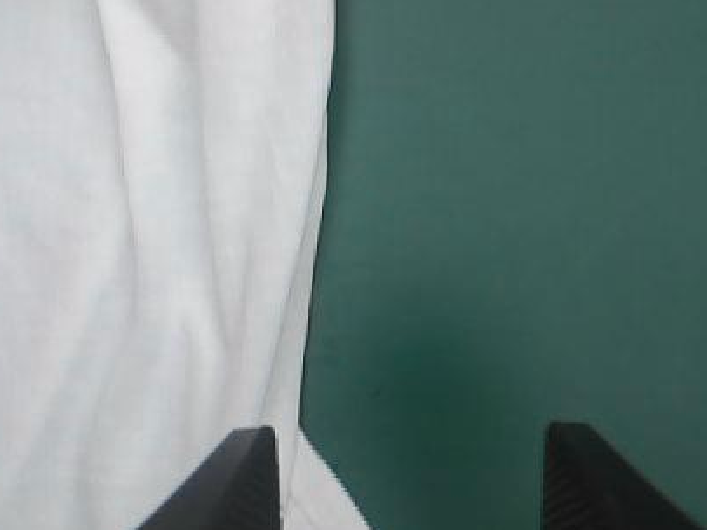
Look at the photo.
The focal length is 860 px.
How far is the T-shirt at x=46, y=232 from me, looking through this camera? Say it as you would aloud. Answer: Thirty-two centimetres.
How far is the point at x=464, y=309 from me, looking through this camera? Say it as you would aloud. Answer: Thirty-two centimetres.
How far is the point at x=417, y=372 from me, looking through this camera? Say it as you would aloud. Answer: Thirty-one centimetres.
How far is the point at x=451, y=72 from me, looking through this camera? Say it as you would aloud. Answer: Thirty-two centimetres.
